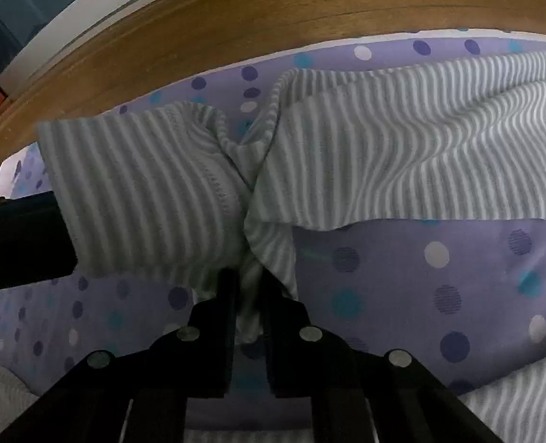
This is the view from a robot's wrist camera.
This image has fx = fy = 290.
Query: The surface at x=322, y=315 — depth? (Unit: inches) Number only.
Result: 4.8
Query: The sheet at x=454, y=264 from the surface at x=45, y=299, distance? (Unit: inches) Number only.
Result: 10.8
Query: Is the surface at x=45, y=299 nearer the camera than the sheet at x=454, y=264 is?
Result: No
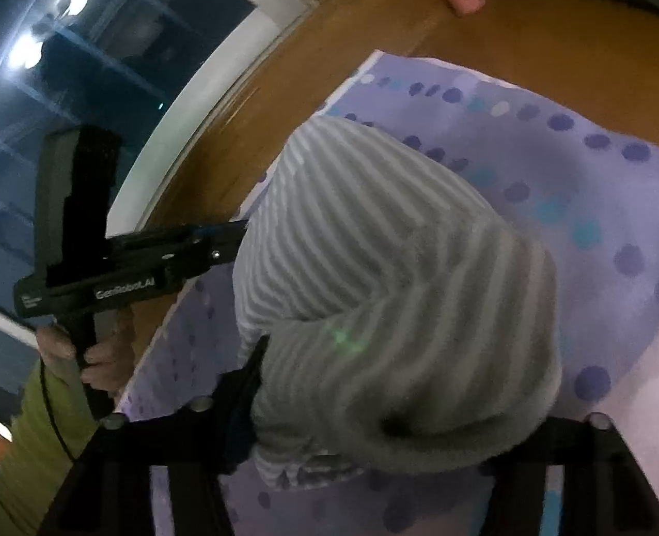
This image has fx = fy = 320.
Query: The surface at x=483, y=147 — depth? (Unit: inches) Number only.
Result: 5.5
Query: The surface at x=292, y=95 from the surface at x=280, y=278, distance? (Unit: inches) Number only.
Result: 8.2
Query: Is the surface at x=423, y=152 nearer the camera than the surface at x=147, y=94 is?
Result: Yes
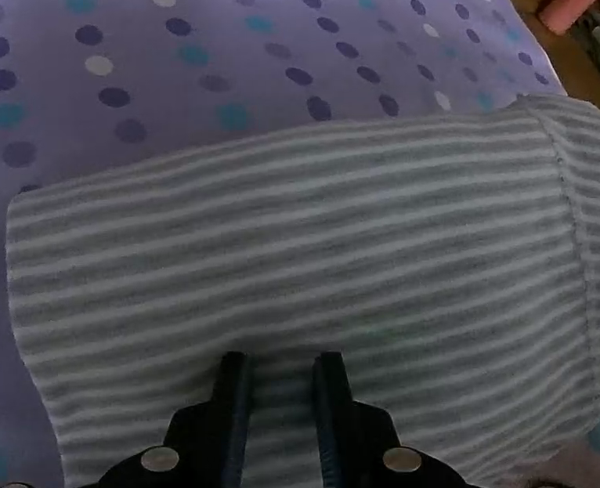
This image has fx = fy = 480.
Query: The folded garment at x=315, y=265 — depth? (Unit: inches) Number only.
Result: 5.1
Query: The surface at x=498, y=311 from the folded garment at x=315, y=265, distance? (Unit: inches) Number only.
Result: 2.6
Query: Is the surface at x=154, y=479 nearer the camera than the surface at x=428, y=112 is?
Result: Yes
